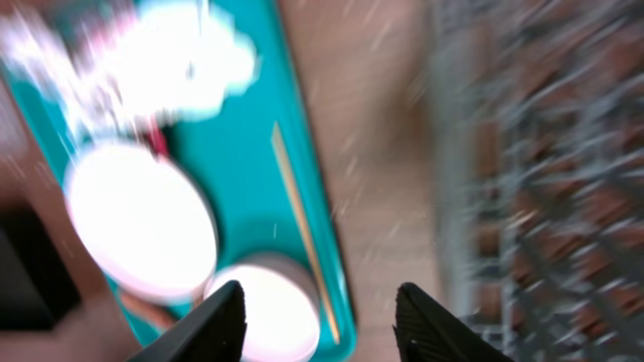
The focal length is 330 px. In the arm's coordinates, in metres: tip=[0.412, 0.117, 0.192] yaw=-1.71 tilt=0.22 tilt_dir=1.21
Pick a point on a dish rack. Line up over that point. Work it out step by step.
Dish rack: pixel (537, 59)
Spot straight below the gripper: (371, 135)
Offset right in the image ≈ 0.110 m
Offset up in the image ≈ 0.062 m
Image right, in the arm's axes = (cos(yaw), sin(yaw)) = (cos(-1.71), sin(-1.71)) = (-0.139, -0.990)
Image up, in the arm's axes = (-sin(yaw), cos(yaw)) = (0.990, -0.139)
Move = offset right · image right + offset up · image up = 0.110 · (-0.139, -0.990) + 0.062 · (0.990, -0.139) = (0.046, -0.118) m
Target = tip + move = (0.412, 0.117) + (0.046, -0.118) = (0.458, -0.001) m
Distance to move = √(0.046² + (-0.118)²) = 0.127 m
Lined up before the move (within 0.02 m)? 0.127 ≥ 0.02, so no
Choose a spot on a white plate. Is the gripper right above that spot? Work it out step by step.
White plate: pixel (137, 209)
Spot straight below the gripper: (371, 135)
Offset right in the image ≈ -0.248 m
Offset up in the image ≈ -0.094 m
Image right, in the arm's axes = (cos(yaw), sin(yaw)) = (cos(-1.71), sin(-1.71)) = (-0.139, -0.990)
Image up, in the arm's axes = (-sin(yaw), cos(yaw)) = (0.990, -0.139)
Move = offset right · image right + offset up · image up = -0.248 · (-0.139, -0.990) + (-0.094) · (0.990, -0.139) = (-0.059, 0.259) m
Target = tip + move = (0.412, 0.117) + (-0.059, 0.259) = (0.353, 0.376) m
Distance to move = √((-0.059)² + 0.259²) = 0.266 m
Lined up (within 0.02 m)? 0.266 ≥ 0.02, so no
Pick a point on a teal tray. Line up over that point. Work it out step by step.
Teal tray: pixel (219, 146)
Spot straight below the gripper: (371, 135)
Offset right in the image ≈ -0.143 m
Offset up in the image ≈ -0.018 m
Image right, in the arm's axes = (cos(yaw), sin(yaw)) = (cos(-1.71), sin(-1.71)) = (-0.139, -0.990)
Image up, in the arm's axes = (-sin(yaw), cos(yaw)) = (0.990, -0.139)
Move = offset right · image right + offset up · image up = -0.143 · (-0.139, -0.990) + (-0.018) · (0.990, -0.139) = (0.002, 0.144) m
Target = tip + move = (0.412, 0.117) + (0.002, 0.144) = (0.414, 0.261) m
Distance to move = √(0.002² + 0.144²) = 0.144 m
Lined up before the move (within 0.02 m)? 0.144 ≥ 0.02, so no
